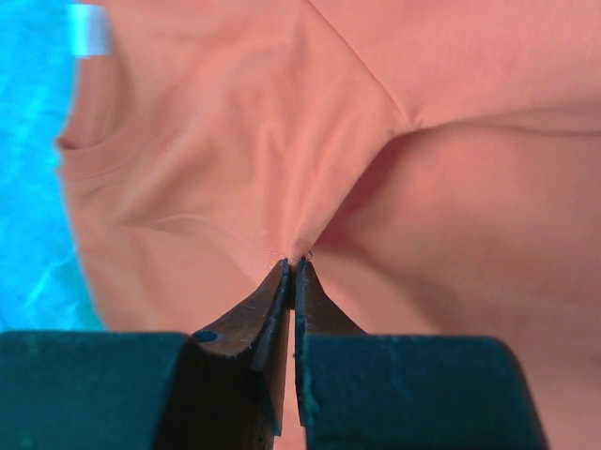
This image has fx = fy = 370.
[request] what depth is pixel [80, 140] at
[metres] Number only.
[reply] 0.256
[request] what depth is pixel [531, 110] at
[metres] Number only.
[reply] 0.121
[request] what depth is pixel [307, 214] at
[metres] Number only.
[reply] 0.169
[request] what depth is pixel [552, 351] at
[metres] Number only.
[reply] 0.139
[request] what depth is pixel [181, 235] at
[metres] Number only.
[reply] 0.234
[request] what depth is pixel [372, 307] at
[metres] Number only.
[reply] 0.175
